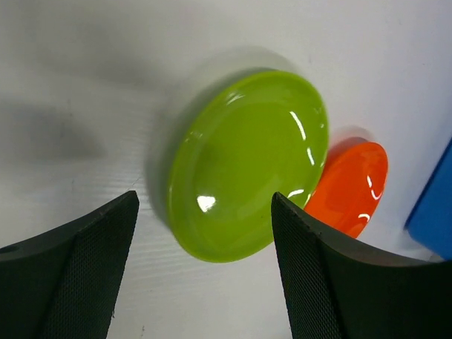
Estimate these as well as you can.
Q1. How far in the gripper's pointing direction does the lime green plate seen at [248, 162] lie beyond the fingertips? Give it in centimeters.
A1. The lime green plate seen at [248, 162] is 5.8 cm ahead.

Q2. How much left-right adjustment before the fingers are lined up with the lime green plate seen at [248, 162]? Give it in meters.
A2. 0.031 m to the right to line up with the lime green plate seen at [248, 162].

